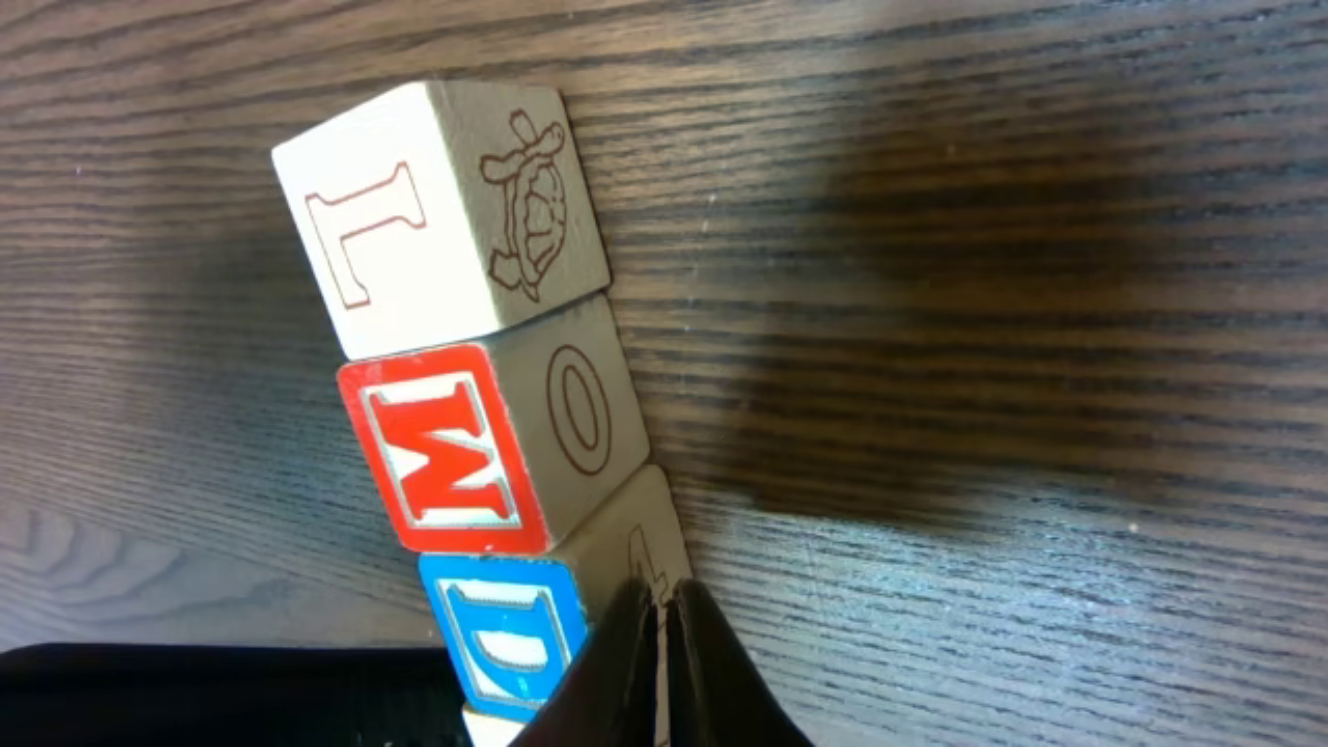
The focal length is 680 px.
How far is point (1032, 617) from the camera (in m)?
0.094
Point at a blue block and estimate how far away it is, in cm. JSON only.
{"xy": [505, 600], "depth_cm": 9.6}
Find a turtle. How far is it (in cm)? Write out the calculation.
Position in the image: (523, 173)
Edge pixels: (522, 111), (522, 291)
Size in the image = 291 − 111 = 180 px
Physical size ≈ 2.5 cm
Depth = focal length × physical size / size in the image = 680 × 2.5 / 180 = 9.4 cm
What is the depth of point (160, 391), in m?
0.177
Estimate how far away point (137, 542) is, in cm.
21.3
